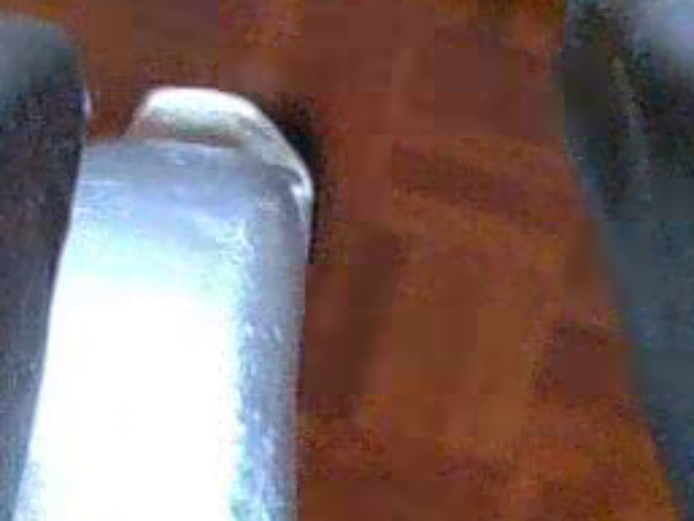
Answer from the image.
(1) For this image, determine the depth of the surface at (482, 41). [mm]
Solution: ~688 mm
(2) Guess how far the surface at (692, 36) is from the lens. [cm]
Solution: ~7.8 cm
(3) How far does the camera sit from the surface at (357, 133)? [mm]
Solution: ~689 mm
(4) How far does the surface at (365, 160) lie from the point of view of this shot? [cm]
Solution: ~69.4 cm
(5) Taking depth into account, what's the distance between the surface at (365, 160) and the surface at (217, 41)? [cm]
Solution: ~12.2 cm
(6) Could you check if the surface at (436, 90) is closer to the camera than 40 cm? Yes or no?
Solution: No
